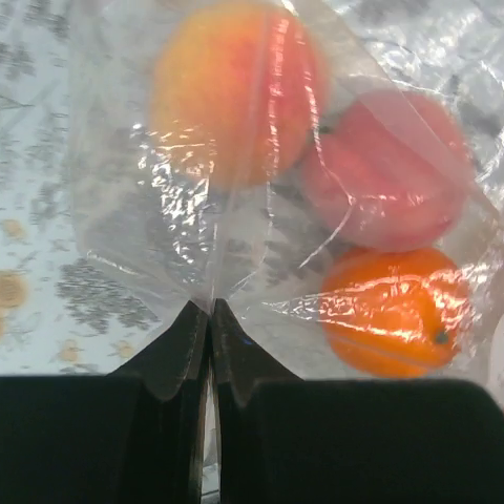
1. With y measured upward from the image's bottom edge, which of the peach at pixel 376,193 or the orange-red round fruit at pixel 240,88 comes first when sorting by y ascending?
The peach
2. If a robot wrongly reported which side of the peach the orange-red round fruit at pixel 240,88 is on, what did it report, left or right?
Right
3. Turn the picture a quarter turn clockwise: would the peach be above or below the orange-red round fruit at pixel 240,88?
Below
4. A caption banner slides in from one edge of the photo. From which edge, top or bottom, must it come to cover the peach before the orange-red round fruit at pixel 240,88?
Bottom
